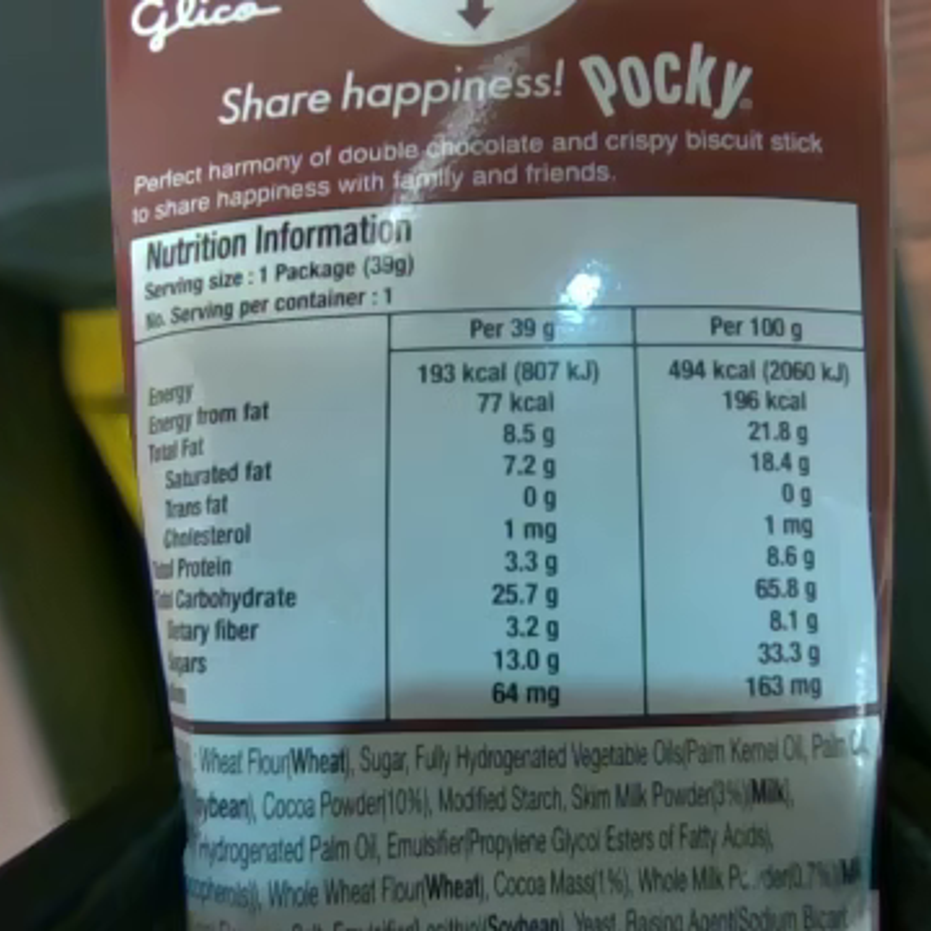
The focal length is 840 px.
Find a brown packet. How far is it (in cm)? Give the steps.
Position in the image: (505, 236)
Opposite edges: (138, 465), (890, 465)
Size in the image = 890 − 138 = 752 px
Real size ≈ 6.5 cm
Distance = focal length × real size / size in the image = 840 × 6.5 / 752 = 7.3 cm
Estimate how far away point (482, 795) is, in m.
0.068
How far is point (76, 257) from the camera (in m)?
0.188
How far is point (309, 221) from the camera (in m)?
0.071
